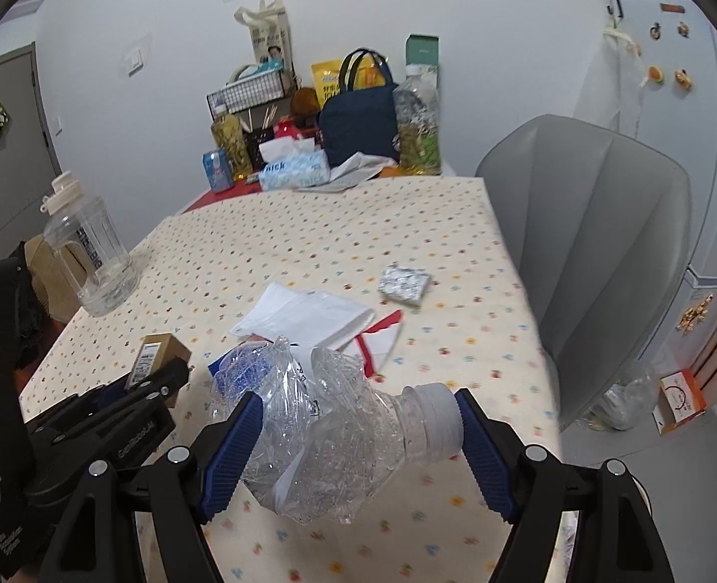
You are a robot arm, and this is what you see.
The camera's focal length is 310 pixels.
The spot at (579,131) and the spot at (305,76): distance, in centimetres?
Roughly 81.6 cm

Estimate depth: the spot at (579,131). [centimetres]
Roughly 43.0 cm

Tell me the distance from the viewpoint to the spot at (475,336). [centimetres]
Roughly 24.7 cm

